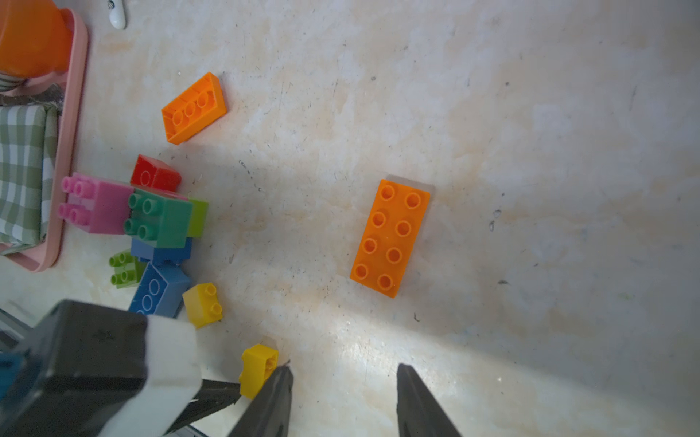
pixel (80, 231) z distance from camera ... 29.3 centimeters
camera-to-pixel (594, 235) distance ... 12.2 centimeters
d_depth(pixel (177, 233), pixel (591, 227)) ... 4.9 centimeters
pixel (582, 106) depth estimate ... 12.5 centimeters
